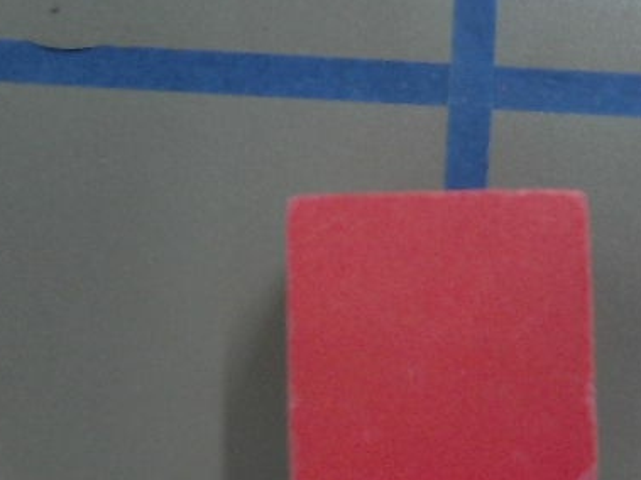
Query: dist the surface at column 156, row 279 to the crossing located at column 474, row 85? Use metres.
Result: roughly 0.086 metres
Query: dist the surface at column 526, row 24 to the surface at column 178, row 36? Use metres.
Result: roughly 0.081 metres
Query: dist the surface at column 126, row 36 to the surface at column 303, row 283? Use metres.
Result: roughly 0.088 metres
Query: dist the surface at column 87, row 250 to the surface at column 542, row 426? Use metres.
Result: roughly 0.112 metres
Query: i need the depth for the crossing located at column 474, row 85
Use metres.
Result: roughly 0.178 metres
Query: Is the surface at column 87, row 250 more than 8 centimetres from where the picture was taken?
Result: yes
